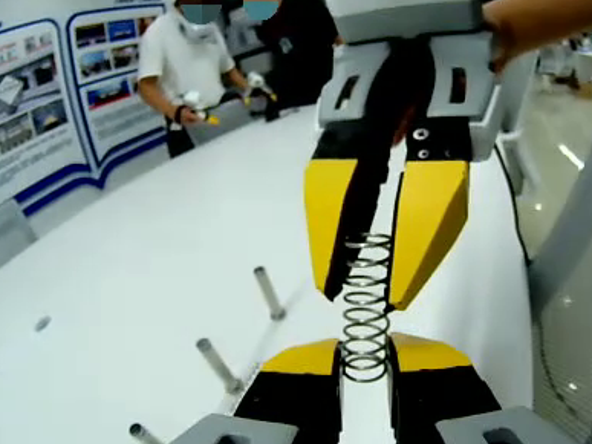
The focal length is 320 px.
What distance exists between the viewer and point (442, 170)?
91mm

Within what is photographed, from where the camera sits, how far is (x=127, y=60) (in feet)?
6.660

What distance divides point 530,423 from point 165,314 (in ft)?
1.245

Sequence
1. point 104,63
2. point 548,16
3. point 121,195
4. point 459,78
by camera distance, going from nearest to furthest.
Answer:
point 459,78
point 548,16
point 121,195
point 104,63

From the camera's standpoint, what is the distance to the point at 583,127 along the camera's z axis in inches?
81.17

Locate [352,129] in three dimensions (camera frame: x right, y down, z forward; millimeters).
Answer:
(22, -36, 121)

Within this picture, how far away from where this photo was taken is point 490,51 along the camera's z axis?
11.2 cm

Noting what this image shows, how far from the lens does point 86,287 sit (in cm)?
46.4

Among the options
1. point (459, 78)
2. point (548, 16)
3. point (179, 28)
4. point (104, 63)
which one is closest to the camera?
point (459, 78)

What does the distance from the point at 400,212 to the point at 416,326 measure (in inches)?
7.77

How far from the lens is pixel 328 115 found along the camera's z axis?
0.132m

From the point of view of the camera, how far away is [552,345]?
0.183 meters

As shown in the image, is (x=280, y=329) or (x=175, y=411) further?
(x=280, y=329)

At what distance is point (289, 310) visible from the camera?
0.320 meters

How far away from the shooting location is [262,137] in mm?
1186

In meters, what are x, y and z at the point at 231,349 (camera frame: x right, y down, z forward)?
(-0.064, 0.121, 0.289)

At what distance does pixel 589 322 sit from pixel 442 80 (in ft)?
0.684

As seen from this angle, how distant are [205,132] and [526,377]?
1.489 meters

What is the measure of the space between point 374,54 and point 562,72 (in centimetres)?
529.8

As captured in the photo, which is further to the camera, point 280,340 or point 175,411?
point 280,340

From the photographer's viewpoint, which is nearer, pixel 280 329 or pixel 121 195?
pixel 280 329

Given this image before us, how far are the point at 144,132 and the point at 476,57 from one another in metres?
2.592

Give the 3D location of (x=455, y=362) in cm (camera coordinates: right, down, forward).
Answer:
(4.2, 4.1, 7.7)
